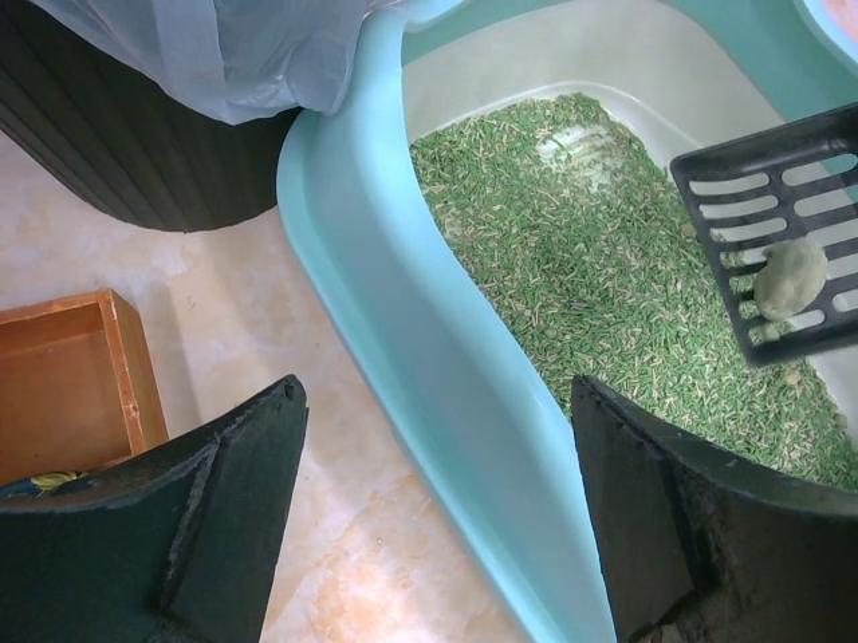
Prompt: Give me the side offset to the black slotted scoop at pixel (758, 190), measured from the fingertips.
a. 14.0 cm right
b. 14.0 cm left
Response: a. 14.0 cm right

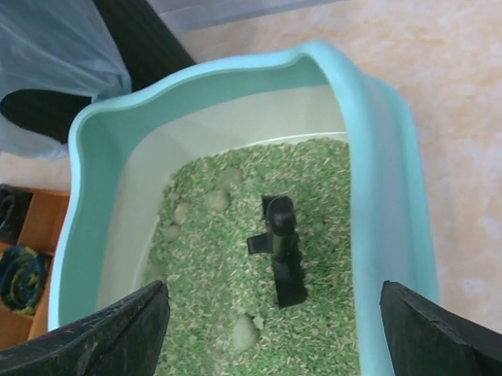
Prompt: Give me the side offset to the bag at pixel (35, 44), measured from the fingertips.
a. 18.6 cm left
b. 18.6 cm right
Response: a. 18.6 cm left

